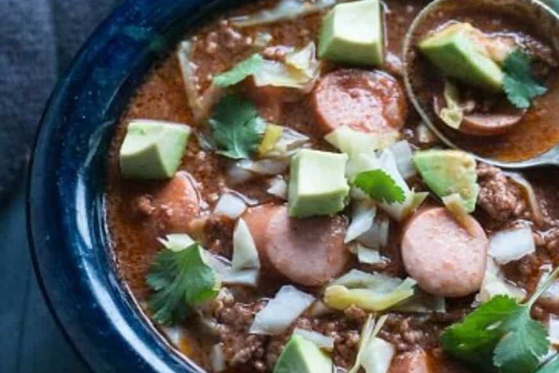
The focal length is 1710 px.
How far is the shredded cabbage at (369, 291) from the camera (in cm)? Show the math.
Edges: (326, 287), (411, 298)
Real size ≈ 2.5 cm
Size in the image = sqrt((411 - 326)^2 + (298 - 287)^2) = 86 px
Depth = focal length * real size / size in the image = 1710 * 2.5 / 86 = 49.7 cm
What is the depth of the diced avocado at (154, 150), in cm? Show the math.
Edges: (118, 149), (186, 149)
Real size ≈ 2.0 cm
Size in the image = 186 - 118 = 68 px
Depth = focal length * real size / size in the image = 1710 * 2.0 / 68 = 50.3 cm
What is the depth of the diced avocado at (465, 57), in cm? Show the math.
Edges: (438, 29), (499, 92)
Real size ≈ 2.6 cm
Size in the image = sqrt((499 - 438)^2 + (92 - 29)^2) = 88 px
Depth = focal length * real size / size in the image = 1710 * 2.6 / 88 = 50.5 cm
